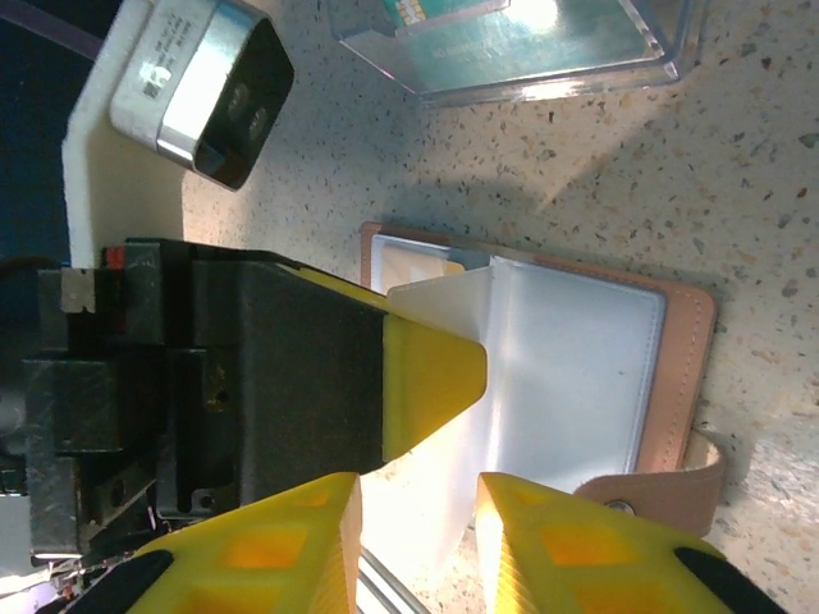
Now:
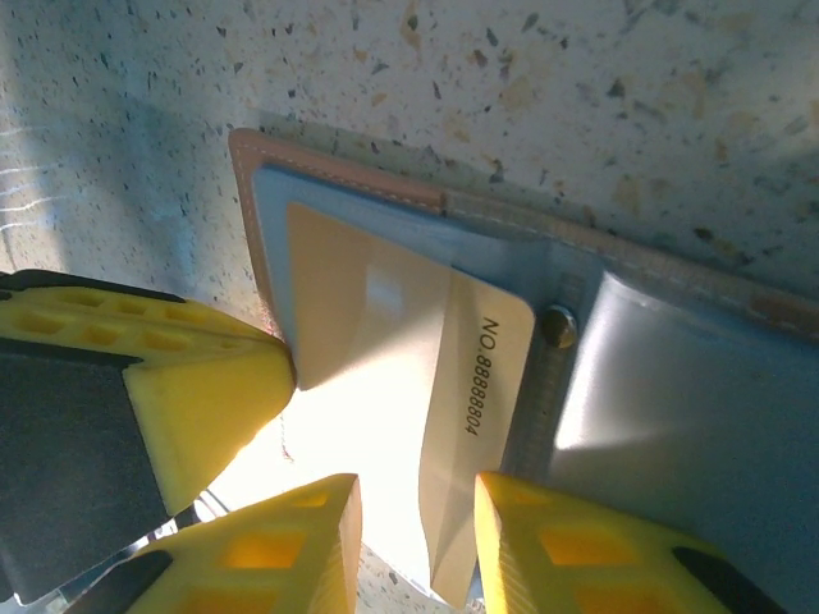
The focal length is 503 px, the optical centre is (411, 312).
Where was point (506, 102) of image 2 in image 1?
[468, 204]
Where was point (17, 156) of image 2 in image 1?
hidden
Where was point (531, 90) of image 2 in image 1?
[475, 198]
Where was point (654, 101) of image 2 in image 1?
[508, 197]
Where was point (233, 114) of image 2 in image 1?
[367, 223]
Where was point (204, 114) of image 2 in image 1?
[353, 225]
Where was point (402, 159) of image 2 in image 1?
[435, 230]
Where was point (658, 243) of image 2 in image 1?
[516, 245]
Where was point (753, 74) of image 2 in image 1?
[529, 187]
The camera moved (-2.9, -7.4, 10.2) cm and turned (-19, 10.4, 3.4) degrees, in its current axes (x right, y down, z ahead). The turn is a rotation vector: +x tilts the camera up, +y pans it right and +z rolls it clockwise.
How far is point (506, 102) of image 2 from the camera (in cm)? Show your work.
In image 1: (468, 204)
Lens distortion: small
Without the rotation = (468, 204) rotated by (19, -10.4, -3.4) degrees = (364, 8)
Shift in x = 364 - 506 = -142 px
Pixels from centre = 364 - 411 = -47 px
Depth = (focal length * move right - pixels from centre * move ahead) / shift = (503 * (-2.9) - (-47) * 10.2) / (-142) = (-1458.7 - (-479.4)) / (-142) = -979.3 / (-142) = 6.9 cm
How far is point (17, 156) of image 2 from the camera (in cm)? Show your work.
In image 1: hidden, so can't triangulate
Estimated depth ≈ 23.7 cm
